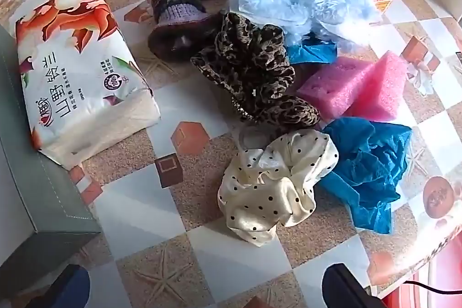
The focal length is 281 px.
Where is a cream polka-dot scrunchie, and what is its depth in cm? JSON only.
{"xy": [274, 186], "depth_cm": 17.4}
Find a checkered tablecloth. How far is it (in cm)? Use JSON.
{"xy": [176, 241], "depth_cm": 23.1}
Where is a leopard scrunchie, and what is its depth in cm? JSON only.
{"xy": [251, 72], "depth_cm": 21.5}
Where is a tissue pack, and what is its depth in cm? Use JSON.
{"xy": [75, 67], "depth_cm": 19.2}
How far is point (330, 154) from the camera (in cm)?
18.6
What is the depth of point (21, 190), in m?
0.143
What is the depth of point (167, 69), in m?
0.260
